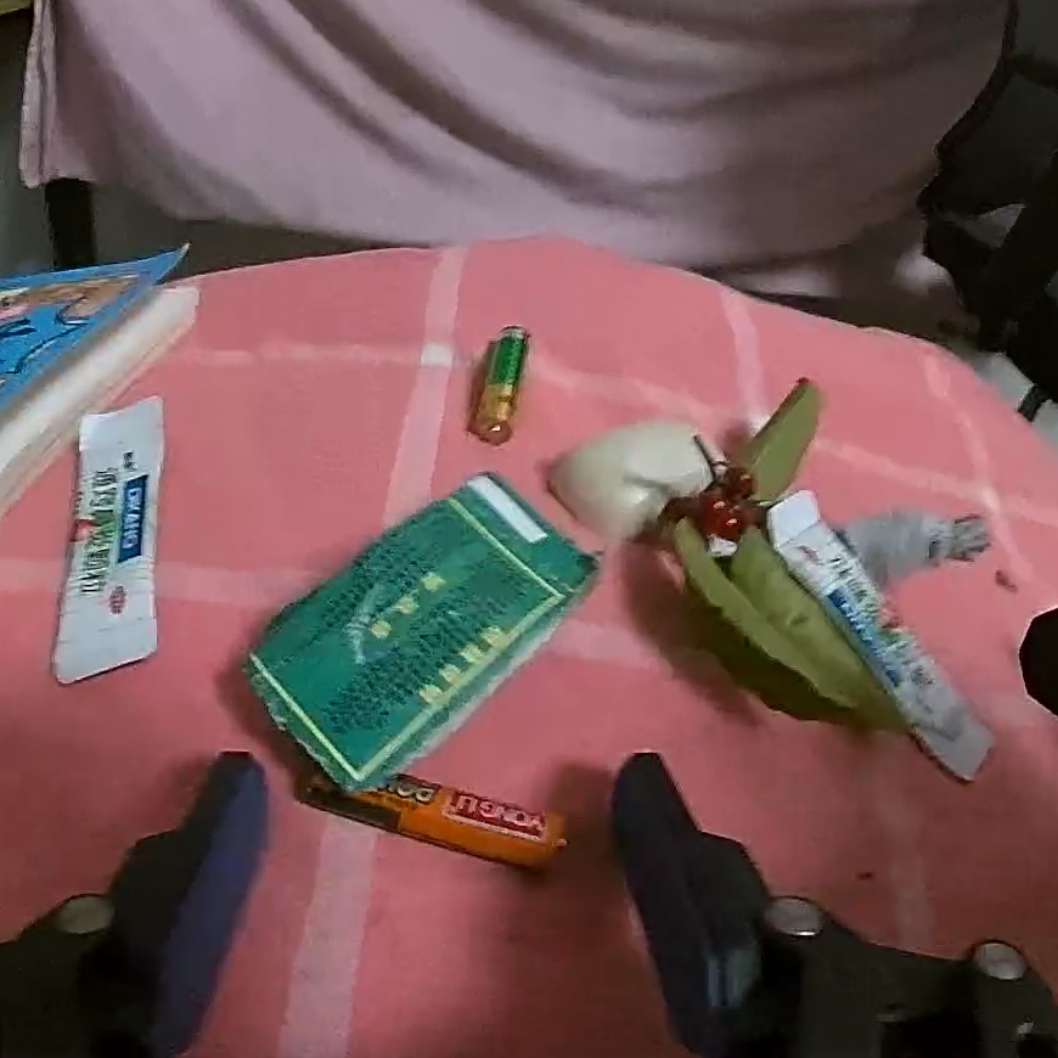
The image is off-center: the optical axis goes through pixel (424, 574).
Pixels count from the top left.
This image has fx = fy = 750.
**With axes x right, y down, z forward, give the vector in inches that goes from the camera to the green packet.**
(-0.4, 0.5, 4.5)

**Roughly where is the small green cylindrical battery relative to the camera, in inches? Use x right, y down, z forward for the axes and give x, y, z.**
(0.8, -2.5, 8.0)

